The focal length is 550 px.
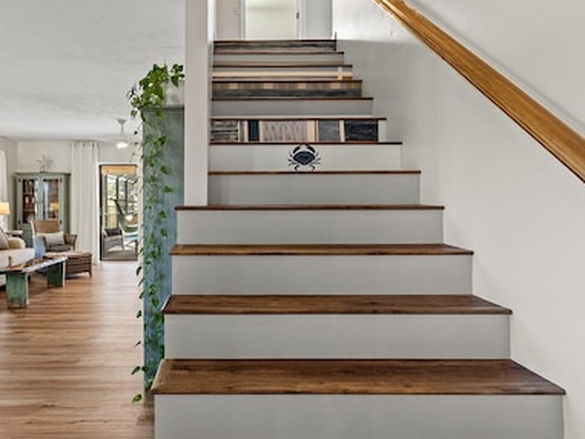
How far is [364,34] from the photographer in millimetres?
3919

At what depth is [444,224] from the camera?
2510mm

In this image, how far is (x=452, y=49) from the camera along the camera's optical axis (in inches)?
75.3

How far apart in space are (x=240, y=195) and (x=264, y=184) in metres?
0.14

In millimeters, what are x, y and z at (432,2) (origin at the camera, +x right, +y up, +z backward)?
(622, 988, -2562)

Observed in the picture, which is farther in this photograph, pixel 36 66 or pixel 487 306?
pixel 36 66

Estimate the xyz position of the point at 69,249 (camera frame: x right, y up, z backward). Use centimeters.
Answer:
(-402, -55, -944)

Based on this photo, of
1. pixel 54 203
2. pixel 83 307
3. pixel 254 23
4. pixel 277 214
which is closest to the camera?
pixel 277 214

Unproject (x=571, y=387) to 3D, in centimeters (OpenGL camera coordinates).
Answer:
(77, -47, -168)

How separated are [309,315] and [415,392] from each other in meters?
0.42

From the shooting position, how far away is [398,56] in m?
3.08

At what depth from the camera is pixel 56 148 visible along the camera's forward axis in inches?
413

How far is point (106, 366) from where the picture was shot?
12.4 feet

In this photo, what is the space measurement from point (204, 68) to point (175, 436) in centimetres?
179

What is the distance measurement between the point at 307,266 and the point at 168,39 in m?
2.77

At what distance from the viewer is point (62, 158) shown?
1051cm

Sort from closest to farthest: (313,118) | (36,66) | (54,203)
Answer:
1. (313,118)
2. (36,66)
3. (54,203)

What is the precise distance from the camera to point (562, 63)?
1.64m

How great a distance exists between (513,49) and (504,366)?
1039 mm

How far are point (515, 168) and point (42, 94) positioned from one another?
18.6 feet

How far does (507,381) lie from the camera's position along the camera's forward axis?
70.6 inches

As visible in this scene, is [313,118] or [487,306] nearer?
[487,306]

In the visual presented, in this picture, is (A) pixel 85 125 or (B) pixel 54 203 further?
(B) pixel 54 203
